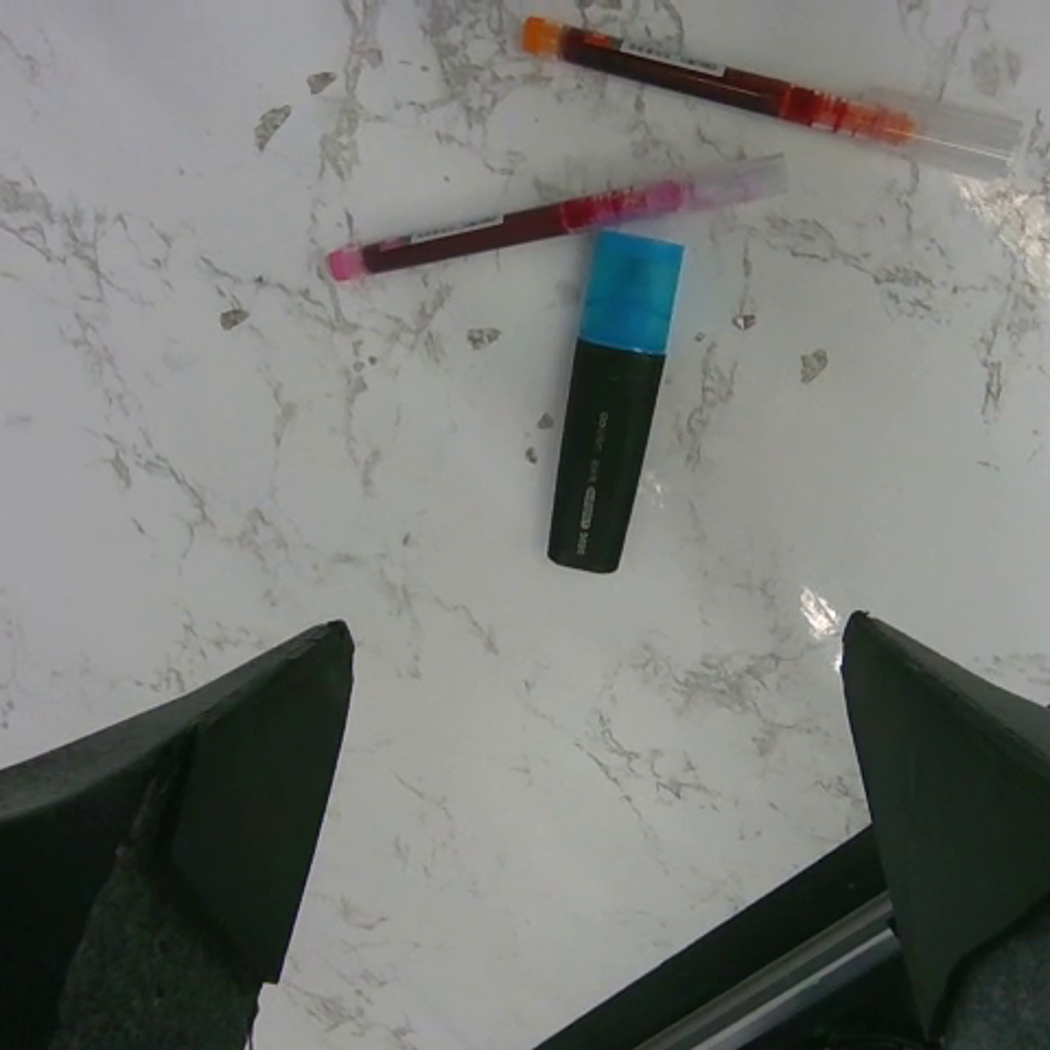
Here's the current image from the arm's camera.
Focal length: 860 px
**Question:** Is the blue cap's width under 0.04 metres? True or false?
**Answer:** true

